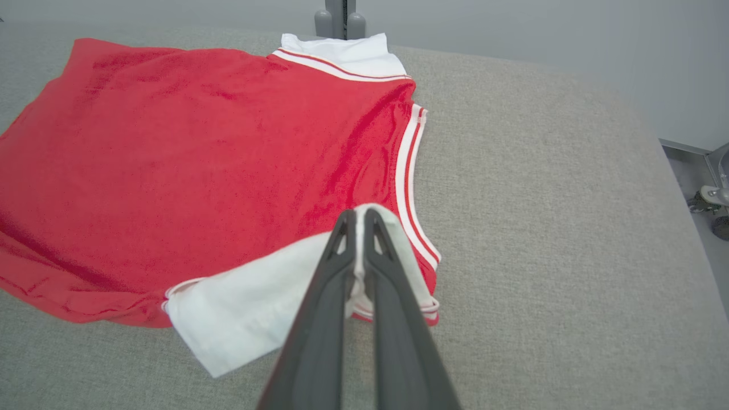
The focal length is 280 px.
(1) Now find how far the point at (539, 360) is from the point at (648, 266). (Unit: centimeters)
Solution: That's roughly 13.5 centimeters.
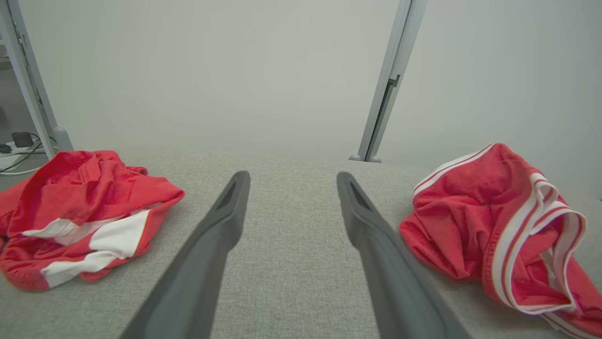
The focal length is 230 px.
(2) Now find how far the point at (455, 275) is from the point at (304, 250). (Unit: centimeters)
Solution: That's roughly 14.5 centimeters.
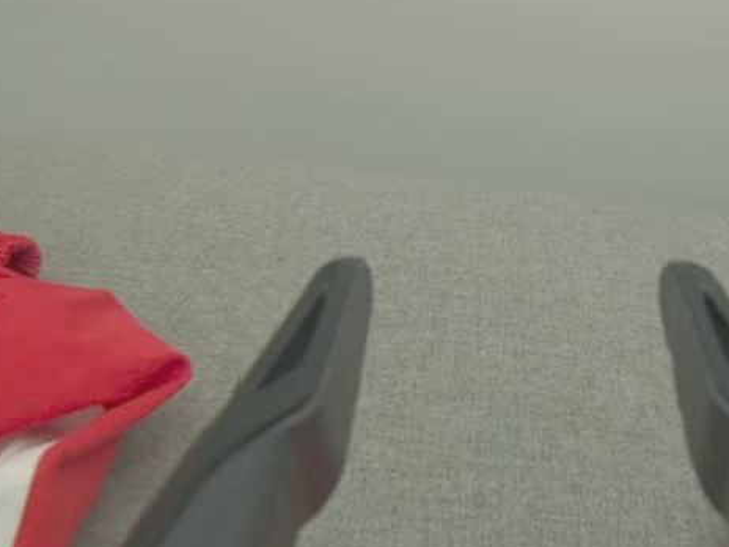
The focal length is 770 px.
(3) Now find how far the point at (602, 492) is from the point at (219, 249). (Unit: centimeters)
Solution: That's roughly 18.4 centimeters.
